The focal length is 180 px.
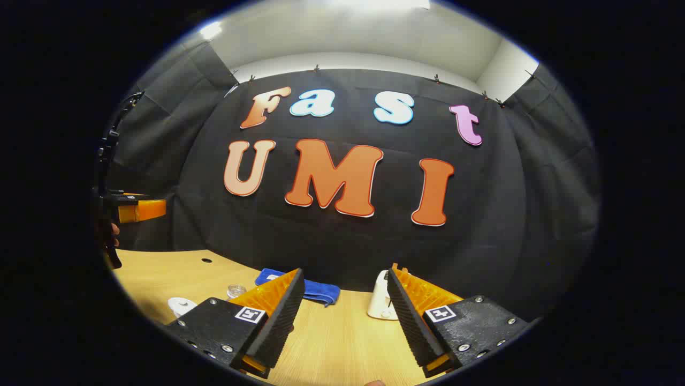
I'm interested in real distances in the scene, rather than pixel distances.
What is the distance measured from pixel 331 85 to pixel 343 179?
0.598m

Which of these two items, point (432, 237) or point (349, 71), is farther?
point (349, 71)

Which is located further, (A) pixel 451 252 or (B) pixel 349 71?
(B) pixel 349 71

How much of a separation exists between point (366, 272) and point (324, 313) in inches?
9.40

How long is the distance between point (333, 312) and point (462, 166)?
2.498 ft

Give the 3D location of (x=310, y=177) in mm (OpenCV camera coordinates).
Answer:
(-126, -86, 630)

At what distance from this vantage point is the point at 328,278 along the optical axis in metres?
0.585

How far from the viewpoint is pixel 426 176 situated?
58.1cm

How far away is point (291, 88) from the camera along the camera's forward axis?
2.430 feet

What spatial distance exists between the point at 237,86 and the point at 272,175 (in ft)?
3.316

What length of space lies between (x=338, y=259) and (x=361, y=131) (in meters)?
0.566

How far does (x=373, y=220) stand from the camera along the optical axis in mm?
586

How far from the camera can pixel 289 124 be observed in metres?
0.690

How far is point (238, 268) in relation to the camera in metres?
0.578

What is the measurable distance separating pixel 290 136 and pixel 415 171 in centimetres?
53.9

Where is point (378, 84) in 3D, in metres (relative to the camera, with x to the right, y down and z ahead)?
(0.177, -0.648, 0.683)

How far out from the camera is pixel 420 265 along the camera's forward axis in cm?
54.6

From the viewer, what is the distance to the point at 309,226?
0.608 meters

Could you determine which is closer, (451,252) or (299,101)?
(451,252)

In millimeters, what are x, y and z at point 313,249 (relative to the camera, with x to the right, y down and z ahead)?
(-112, 215, 599)

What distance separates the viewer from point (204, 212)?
0.647 metres
